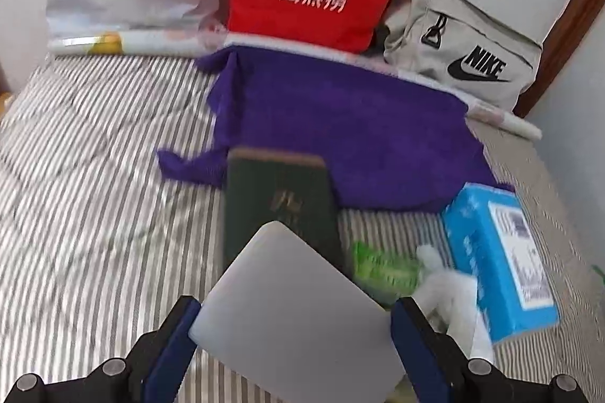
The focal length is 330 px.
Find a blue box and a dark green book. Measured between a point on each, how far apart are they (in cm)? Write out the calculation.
Blue box: pixel (488, 230), depth ≈ 27.0 cm
Dark green book: pixel (270, 185), depth ≈ 22.3 cm
Difference in the image plane ≈ 20.2 cm
Depth difference = 27.0 − 22.3 = 4.7 cm
Distance = √(difference in the image plane² + depth difference²) = √(20.2² + 4.7²) = 20.7 cm
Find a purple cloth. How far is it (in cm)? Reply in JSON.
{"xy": [397, 144], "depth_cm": 38.5}
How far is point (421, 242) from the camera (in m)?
0.317
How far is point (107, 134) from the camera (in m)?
0.289
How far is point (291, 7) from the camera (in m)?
0.403
